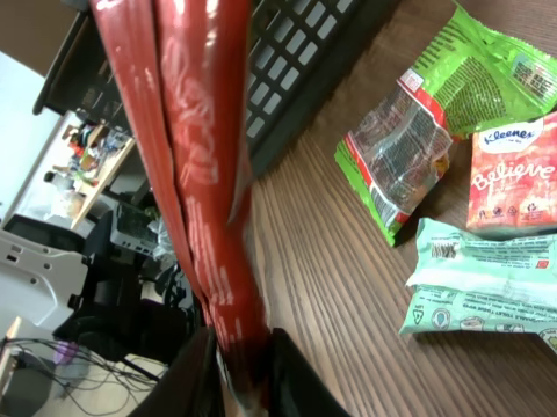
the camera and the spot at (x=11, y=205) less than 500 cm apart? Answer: Yes.
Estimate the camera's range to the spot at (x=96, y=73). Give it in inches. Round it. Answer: Somewhere near 14 in.
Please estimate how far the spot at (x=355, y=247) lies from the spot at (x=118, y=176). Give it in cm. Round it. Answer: roughly 241 cm
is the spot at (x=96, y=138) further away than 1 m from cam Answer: Yes.
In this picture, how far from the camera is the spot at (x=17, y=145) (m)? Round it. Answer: 2.18 m from the camera.
